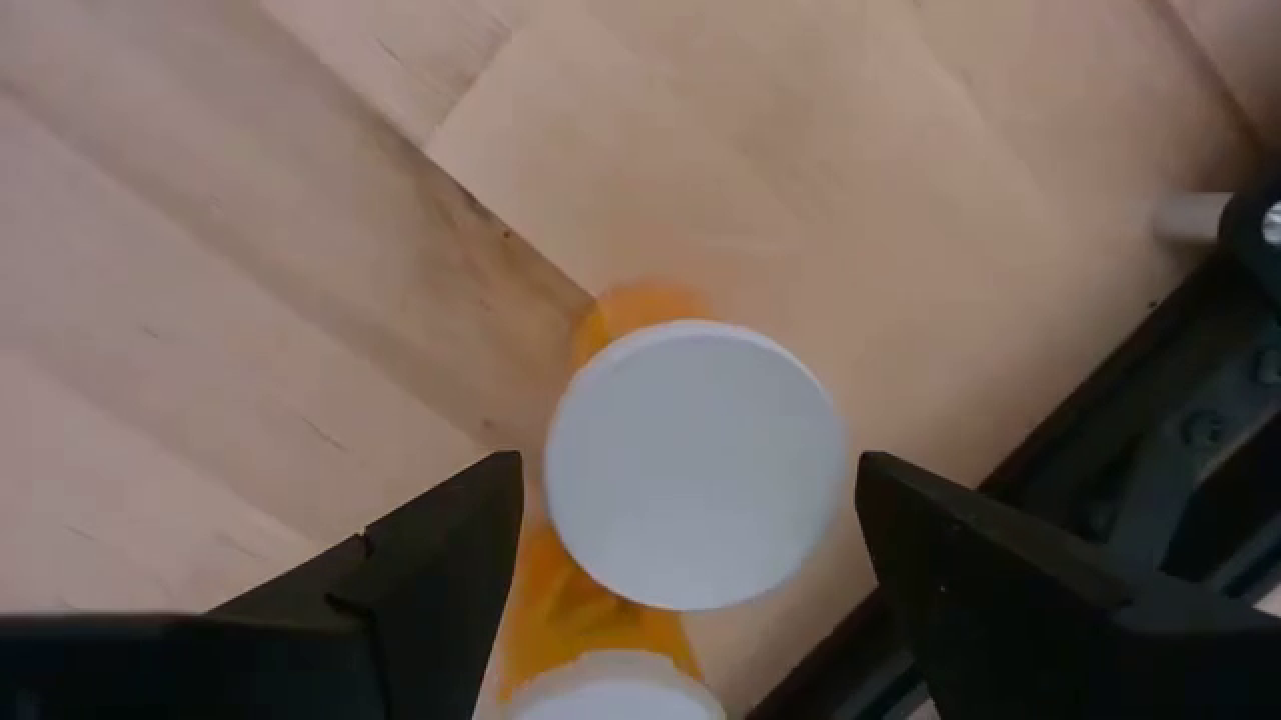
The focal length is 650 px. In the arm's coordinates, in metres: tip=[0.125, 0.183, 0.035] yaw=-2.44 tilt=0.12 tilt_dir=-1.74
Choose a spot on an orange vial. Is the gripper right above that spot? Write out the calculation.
Orange vial: pixel (697, 465)
Going straight down, the gripper lands at: (698, 470)
Gap right in the picture ≈ -0.004 m
Gap up in the picture ≈ 0.011 m
Picture right, in the arm's axes = (cos(yaw), sin(yaw)) = (cos(-2.44), sin(-2.44)) = (-0.764, -0.645)
Picture up, in the arm's axes = (-sin(yaw), cos(yaw)) = (0.645, -0.764)
Move = gap right × picture right + gap up × picture up = -0.004 × (-0.764, -0.645) + 0.011 × (0.645, -0.764) = (0.010, -0.006) m
Target = tip + move = (0.125, 0.183) + (0.010, -0.006) = (0.135, 0.177) m
Length of the move = √(0.010² + (-0.006)²) = 0.012 m
Lined up (within 0.02 m)? 0.012 < 0.02, so yes
